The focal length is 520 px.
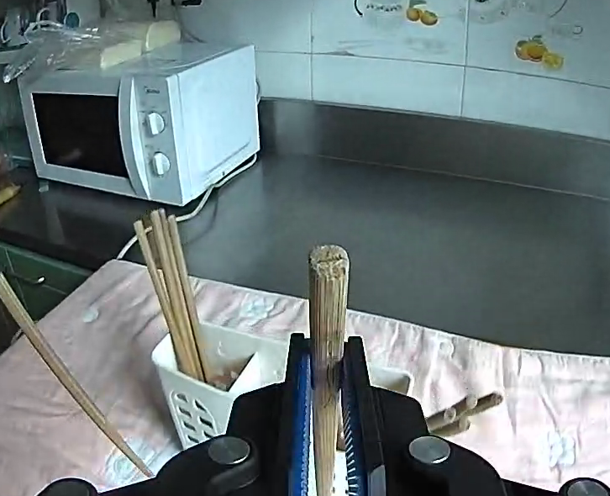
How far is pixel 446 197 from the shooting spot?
0.963 meters

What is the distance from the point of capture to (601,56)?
83.3 centimetres

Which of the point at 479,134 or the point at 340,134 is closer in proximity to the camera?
the point at 479,134

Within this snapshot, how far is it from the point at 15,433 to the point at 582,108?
3.536 feet

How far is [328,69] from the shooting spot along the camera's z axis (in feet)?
3.494

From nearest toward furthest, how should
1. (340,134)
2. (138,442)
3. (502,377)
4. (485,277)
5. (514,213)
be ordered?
(138,442)
(502,377)
(485,277)
(514,213)
(340,134)

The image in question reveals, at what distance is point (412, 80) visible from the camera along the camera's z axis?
1.011m

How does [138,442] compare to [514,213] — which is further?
[514,213]

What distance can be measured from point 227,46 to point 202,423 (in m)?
0.841

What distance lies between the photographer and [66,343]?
1.973 feet

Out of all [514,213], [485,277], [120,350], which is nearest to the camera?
[120,350]

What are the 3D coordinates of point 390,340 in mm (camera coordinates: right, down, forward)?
(100, 110, 602)

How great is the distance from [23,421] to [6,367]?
103 mm

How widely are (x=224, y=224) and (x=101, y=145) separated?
305 millimetres

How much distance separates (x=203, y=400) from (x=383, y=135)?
82.3cm

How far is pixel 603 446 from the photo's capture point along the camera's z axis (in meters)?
0.436

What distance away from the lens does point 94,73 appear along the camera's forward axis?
87.5 centimetres

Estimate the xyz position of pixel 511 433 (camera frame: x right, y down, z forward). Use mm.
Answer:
(206, 189, 470)

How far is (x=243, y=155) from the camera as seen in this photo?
107.7 centimetres

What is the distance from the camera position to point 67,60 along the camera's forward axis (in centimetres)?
90.1

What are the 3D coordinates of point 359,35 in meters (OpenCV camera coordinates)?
(0.111, -0.438, 1.003)

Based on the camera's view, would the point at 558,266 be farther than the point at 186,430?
Yes

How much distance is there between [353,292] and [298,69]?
1.959 ft
